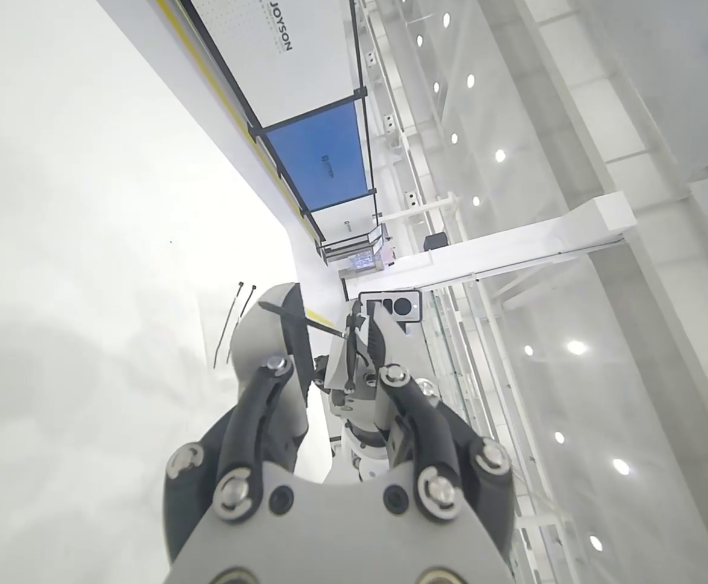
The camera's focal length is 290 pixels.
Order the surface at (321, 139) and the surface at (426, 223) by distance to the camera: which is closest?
The surface at (321, 139).

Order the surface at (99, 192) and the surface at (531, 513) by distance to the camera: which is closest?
The surface at (99, 192).

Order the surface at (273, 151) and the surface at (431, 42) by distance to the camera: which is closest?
The surface at (273, 151).

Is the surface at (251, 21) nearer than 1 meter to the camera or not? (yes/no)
No.

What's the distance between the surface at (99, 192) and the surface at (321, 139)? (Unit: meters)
Roughly 2.42 meters.

